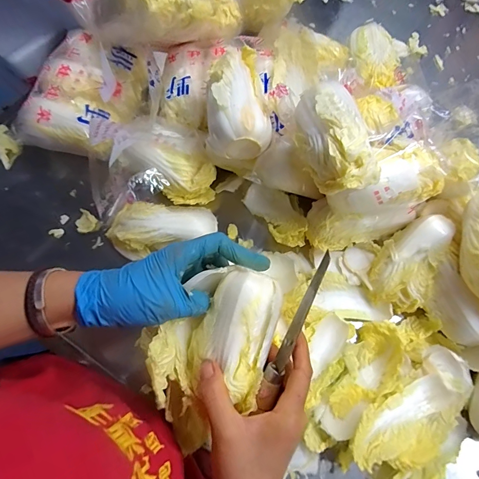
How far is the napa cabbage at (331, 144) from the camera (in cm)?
33.0
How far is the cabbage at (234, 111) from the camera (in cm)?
41.4
